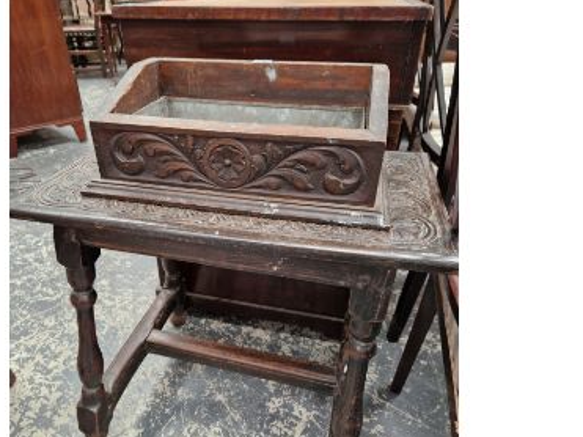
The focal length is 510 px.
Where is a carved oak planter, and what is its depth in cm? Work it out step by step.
Location: (247, 137)
Edge pixels: (93, 134), (382, 143)
Size in the image = √((382 - 93)² + (143 - 134)²) = 289 px
Physical size ≈ 44.3 cm
Depth = focal length × physical size / size in the image = 510 × 44.3 / 289 = 78.2 cm
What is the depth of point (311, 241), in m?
0.706
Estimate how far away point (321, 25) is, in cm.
119.6
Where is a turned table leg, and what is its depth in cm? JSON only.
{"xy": [351, 392], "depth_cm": 88.1}
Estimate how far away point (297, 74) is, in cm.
95.7
